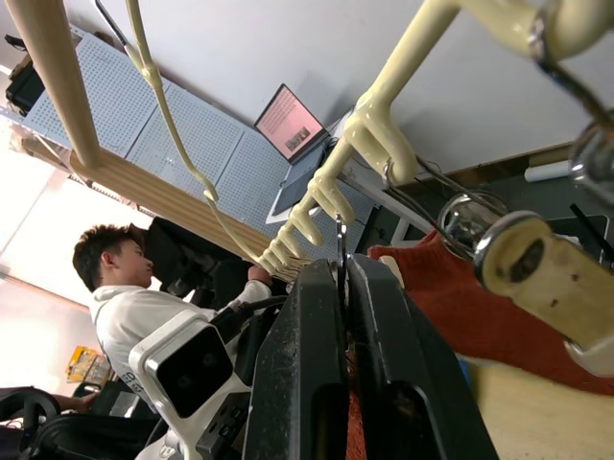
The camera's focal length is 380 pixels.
From where the picture was taken, pixel (427,324) is about 2.8 in away.
In this photo, of pixel (320,316) and pixel (117,290), the one closer to the camera is pixel (320,316).
Comparing how far pixel (218,441) and pixel (120,163) are from the camera, the farther is pixel (120,163).
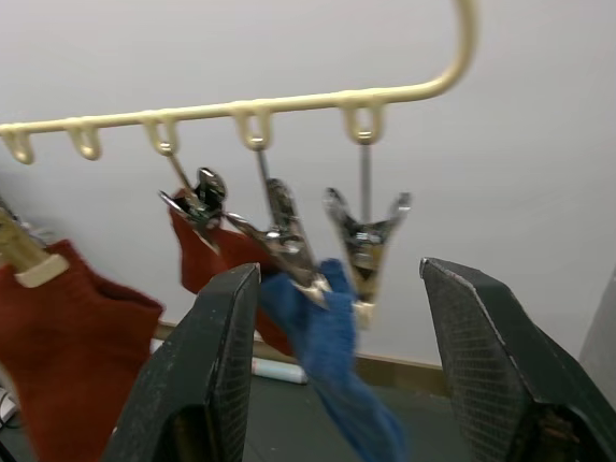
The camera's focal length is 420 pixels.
From where the picture was taken, pixel (472,337) is about 3.1 in away.
Comparing how far pixel (456,370) and pixel (525,346) are from the camera, the farther is pixel (456,370).
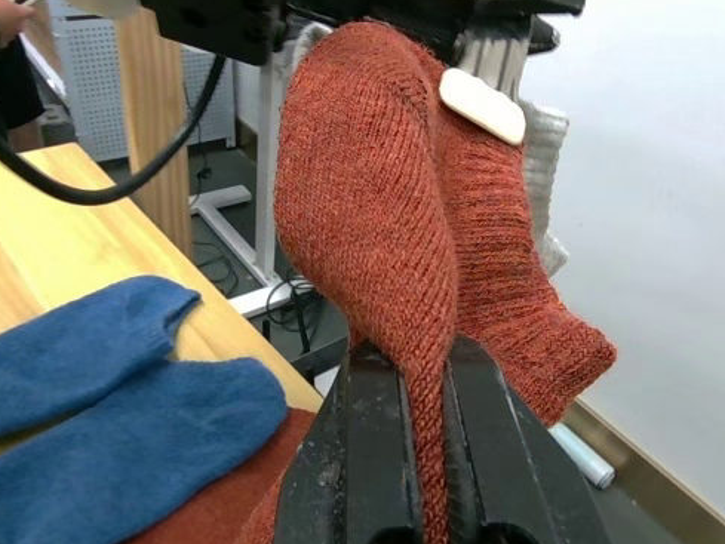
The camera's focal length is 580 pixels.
From where the picture was taken, the brick red sock at pixel (387,231) is about 3.6 in away.
Comparing how far pixel (82,309) and pixel (461,371) are from the camera, the farther is pixel (82,309).
